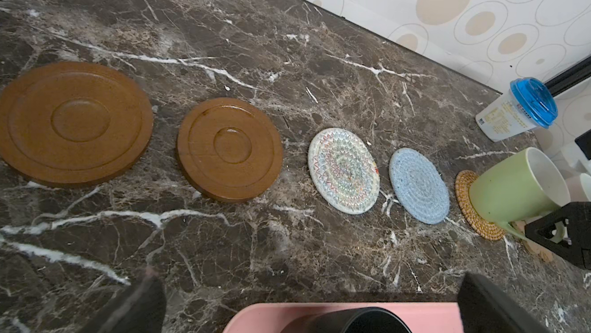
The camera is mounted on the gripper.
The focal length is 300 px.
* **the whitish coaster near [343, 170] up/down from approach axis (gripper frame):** 12.9 cm down
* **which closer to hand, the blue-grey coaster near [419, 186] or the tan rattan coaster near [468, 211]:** the blue-grey coaster
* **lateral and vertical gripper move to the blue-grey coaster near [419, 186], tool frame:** 15.3 cm to the right and 18.0 cm down
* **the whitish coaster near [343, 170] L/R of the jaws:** right
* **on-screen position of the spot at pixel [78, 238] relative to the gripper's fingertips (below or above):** above
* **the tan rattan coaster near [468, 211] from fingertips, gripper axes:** 23.9 cm to the right, 23.2 cm down and 28.7 cm forward
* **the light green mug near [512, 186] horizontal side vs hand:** right
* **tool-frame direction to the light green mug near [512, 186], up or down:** down
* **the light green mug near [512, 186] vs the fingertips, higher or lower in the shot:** higher
